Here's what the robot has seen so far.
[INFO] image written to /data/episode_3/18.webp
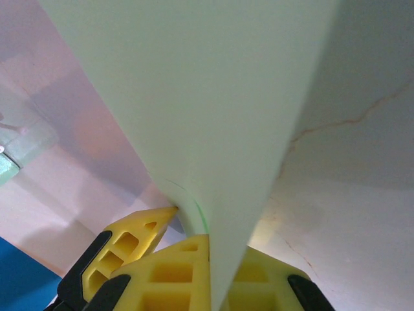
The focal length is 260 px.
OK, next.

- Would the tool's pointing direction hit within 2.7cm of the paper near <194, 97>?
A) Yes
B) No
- B) No
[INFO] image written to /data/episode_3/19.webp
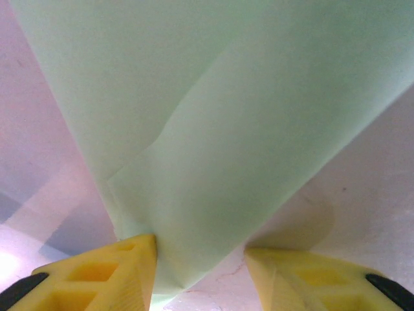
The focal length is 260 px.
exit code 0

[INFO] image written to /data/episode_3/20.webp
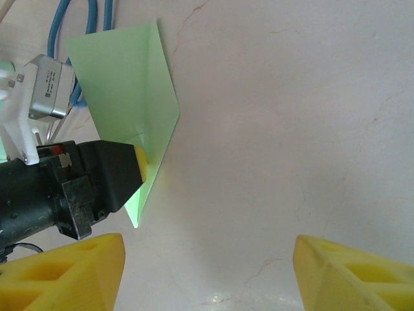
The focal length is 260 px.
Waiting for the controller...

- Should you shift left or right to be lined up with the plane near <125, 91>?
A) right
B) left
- B) left
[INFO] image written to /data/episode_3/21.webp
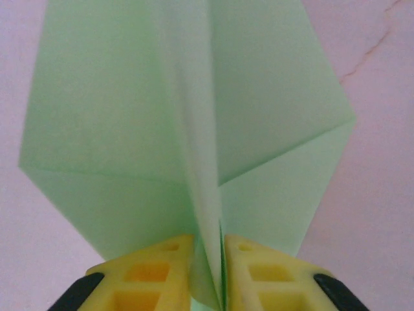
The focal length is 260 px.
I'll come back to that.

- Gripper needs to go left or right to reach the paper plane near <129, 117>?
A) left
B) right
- A) left
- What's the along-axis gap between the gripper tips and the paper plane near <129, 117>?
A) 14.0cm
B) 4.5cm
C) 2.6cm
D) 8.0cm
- C) 2.6cm
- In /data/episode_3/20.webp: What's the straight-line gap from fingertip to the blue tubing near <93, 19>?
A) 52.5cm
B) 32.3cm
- B) 32.3cm
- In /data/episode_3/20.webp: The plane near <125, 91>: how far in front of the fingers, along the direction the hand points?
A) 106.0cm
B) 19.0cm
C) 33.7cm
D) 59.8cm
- B) 19.0cm
